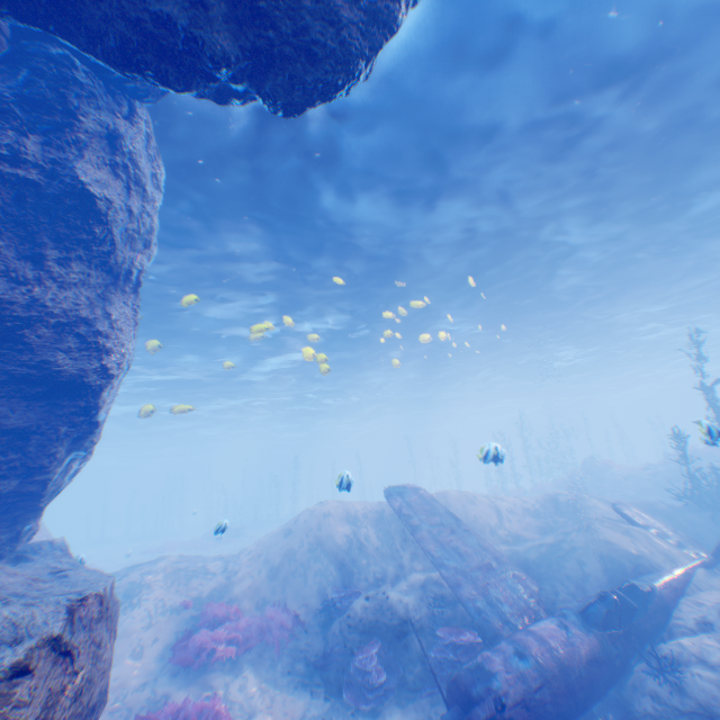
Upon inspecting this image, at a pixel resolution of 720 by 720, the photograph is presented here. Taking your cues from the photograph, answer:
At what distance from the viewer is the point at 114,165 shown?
681 centimetres

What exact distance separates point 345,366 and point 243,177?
19.5 metres

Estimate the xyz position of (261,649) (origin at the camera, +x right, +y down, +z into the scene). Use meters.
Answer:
(-2.71, 7.98, 9.92)

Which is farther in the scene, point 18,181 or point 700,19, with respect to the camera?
point 700,19

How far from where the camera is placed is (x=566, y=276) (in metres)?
18.3

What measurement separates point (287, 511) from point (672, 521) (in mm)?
57187

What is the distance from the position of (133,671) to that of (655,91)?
19.8 m

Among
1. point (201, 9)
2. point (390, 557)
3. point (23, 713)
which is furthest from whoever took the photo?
point (390, 557)

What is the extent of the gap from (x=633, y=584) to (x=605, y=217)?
1254cm

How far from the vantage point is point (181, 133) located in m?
8.77

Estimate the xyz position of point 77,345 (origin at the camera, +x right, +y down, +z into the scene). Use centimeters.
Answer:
(-534, -27, 679)

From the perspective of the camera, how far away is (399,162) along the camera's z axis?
34.0 feet

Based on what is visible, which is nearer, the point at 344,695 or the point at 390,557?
the point at 344,695

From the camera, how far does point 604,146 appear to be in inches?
421

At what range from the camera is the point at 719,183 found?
12.9 metres

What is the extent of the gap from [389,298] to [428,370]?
15912mm

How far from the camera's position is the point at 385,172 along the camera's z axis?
10656 mm

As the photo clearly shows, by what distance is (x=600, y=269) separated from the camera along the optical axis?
18.1 m

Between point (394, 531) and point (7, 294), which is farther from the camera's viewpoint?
point (394, 531)

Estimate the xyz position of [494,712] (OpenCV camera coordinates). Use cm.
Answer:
(207, 544, 555)

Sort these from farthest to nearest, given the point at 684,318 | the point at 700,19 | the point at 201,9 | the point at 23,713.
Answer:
the point at 684,318 → the point at 700,19 → the point at 201,9 → the point at 23,713

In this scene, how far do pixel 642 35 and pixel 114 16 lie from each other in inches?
404

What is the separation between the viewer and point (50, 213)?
616 centimetres
